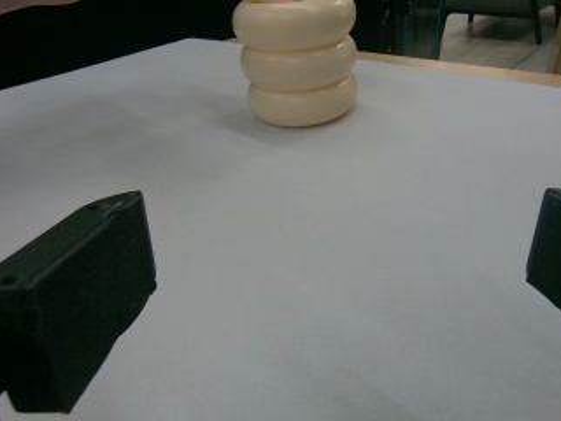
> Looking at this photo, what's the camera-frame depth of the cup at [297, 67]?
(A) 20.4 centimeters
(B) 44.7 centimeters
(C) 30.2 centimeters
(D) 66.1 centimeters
(C) 30.2 centimeters
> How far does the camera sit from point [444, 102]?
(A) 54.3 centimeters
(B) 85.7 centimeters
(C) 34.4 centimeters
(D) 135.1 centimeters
(C) 34.4 centimeters
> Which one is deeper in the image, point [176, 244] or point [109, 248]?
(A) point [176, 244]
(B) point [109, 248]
(A) point [176, 244]
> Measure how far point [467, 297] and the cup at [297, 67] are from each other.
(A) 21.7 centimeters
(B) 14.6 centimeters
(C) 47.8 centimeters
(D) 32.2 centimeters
(A) 21.7 centimeters
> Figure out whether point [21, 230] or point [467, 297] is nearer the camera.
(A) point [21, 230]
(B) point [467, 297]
(B) point [467, 297]
